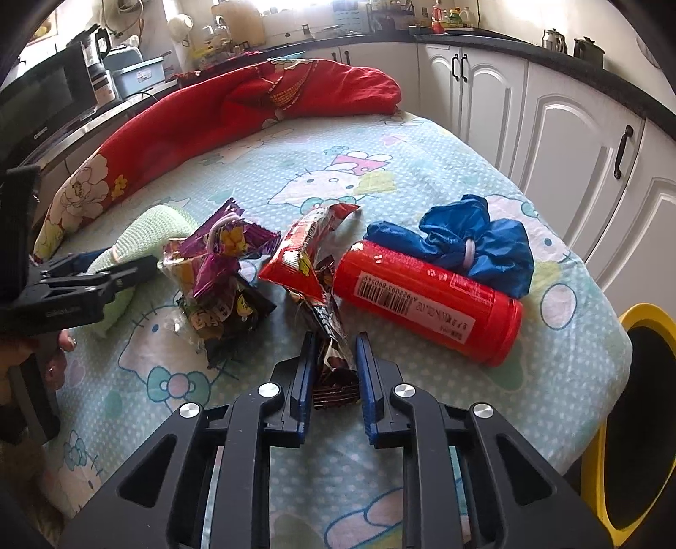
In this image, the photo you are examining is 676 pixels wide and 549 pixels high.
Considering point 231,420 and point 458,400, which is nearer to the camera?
point 231,420

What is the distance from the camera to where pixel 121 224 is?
264mm

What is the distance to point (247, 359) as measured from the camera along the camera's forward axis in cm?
12.8

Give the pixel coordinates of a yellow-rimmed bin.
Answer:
(634, 422)

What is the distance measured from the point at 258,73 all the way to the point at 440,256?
1.411 ft

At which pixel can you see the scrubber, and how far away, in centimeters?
(144, 232), 16.9 centimeters

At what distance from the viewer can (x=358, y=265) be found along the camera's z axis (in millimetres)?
124

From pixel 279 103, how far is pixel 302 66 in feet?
0.262

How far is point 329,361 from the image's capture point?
0.105 meters

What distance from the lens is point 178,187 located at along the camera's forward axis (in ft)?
0.926

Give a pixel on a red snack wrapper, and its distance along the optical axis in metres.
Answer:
(304, 254), 0.123 metres

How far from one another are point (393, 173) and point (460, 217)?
0.104 metres

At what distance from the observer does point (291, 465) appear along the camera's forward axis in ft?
0.300

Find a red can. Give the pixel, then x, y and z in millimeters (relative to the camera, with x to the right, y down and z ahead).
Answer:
[427, 300], at (40, 10, 108)

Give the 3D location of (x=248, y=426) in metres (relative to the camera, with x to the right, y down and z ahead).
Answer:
(-0.024, 0.041, 0.060)

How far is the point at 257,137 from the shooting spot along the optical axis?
35.0cm

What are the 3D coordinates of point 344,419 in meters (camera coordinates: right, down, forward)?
(0.004, 0.063, 0.103)

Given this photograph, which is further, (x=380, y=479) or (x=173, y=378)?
(x=173, y=378)

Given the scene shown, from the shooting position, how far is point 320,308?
0.122m

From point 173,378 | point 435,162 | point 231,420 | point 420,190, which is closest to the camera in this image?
point 231,420

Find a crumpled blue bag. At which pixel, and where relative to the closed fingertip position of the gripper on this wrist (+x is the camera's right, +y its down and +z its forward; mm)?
(473, 245), offset (73, -53, -5)

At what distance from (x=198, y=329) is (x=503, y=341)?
0.146 meters
